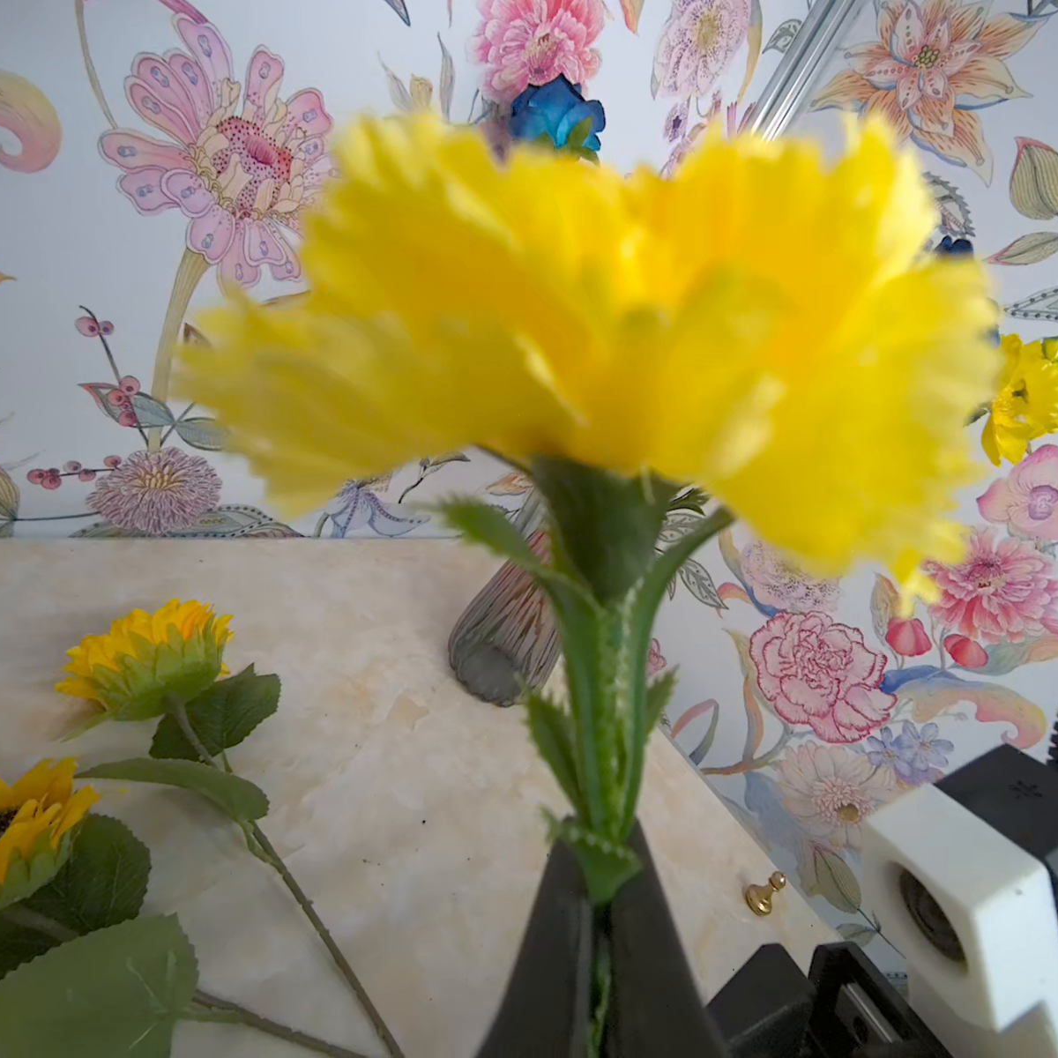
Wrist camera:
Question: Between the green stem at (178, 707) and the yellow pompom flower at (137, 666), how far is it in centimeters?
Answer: Close to 3.6 cm.

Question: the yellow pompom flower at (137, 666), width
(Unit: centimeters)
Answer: Best guess: 5.3 cm.

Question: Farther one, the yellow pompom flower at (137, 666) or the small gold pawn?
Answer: It would be the small gold pawn.

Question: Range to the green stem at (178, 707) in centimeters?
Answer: Maybe 36.2 cm.

